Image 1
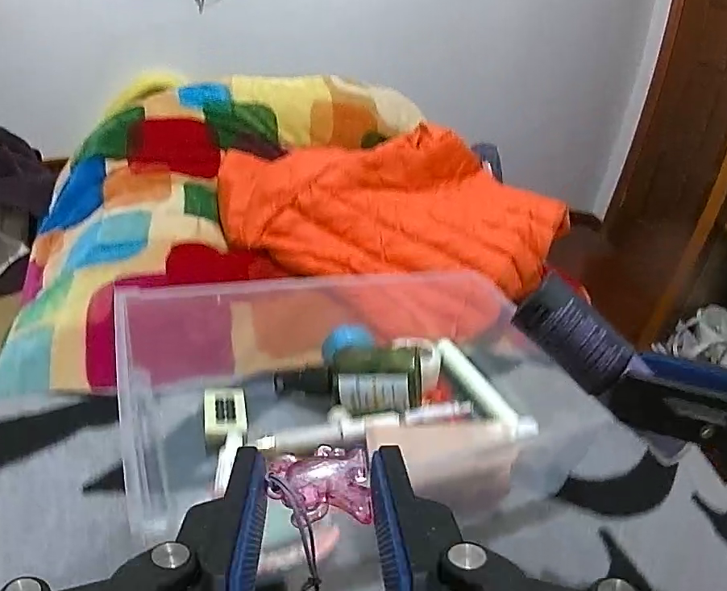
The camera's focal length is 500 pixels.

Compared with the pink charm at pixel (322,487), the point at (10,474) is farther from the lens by 3.5 in.
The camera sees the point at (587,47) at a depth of 73.6 in.
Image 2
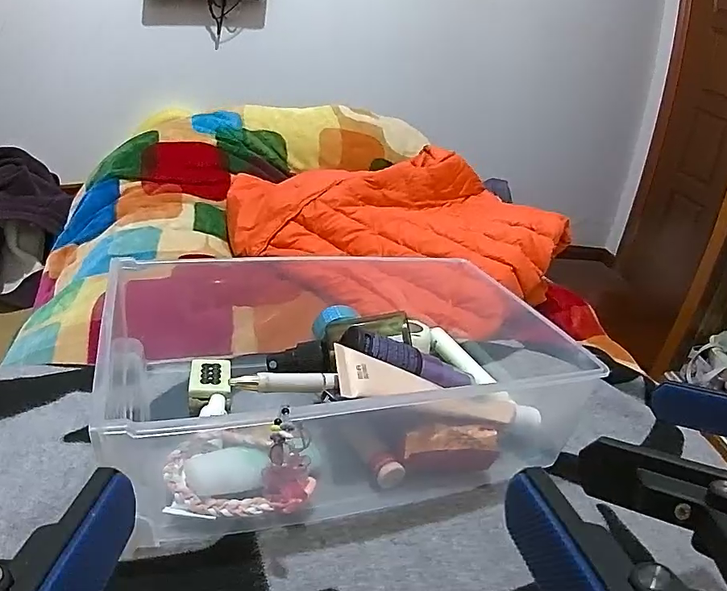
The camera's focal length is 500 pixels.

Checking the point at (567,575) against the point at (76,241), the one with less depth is the point at (567,575).
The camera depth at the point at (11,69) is 49.4 in.
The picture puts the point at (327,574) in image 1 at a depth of 8.4 in.
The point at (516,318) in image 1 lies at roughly 6.7 in from the camera.
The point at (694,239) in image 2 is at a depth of 74.0 in.
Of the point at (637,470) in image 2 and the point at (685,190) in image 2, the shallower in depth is the point at (637,470) in image 2.
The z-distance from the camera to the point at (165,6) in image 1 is 52.2 in.
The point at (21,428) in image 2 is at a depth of 8.8 in.
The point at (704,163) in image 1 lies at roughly 68.7 in from the camera.
